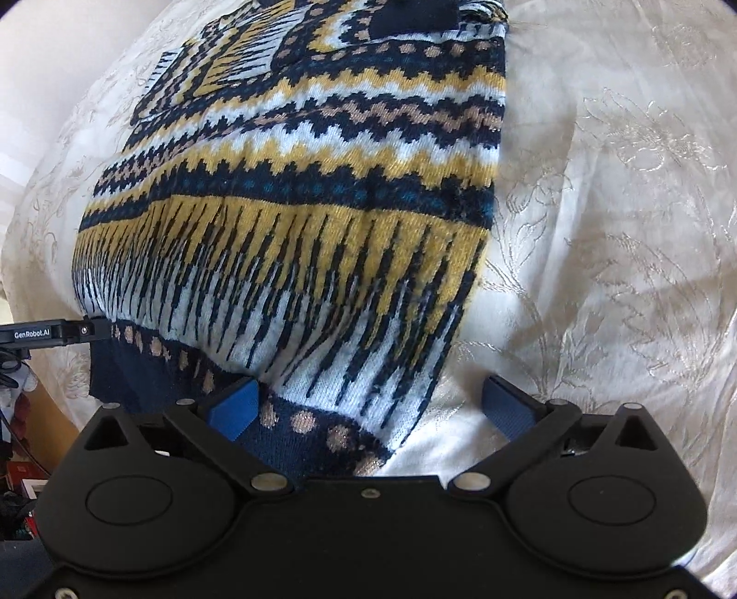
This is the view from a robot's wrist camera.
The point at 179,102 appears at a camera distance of 25.1 centimeters.
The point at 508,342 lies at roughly 11.2 centimeters from the camera.
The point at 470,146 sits 13.4 centimeters from the camera.
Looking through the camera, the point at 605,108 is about 12.0 centimeters away.
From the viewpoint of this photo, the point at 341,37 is 18.7 centimeters away.
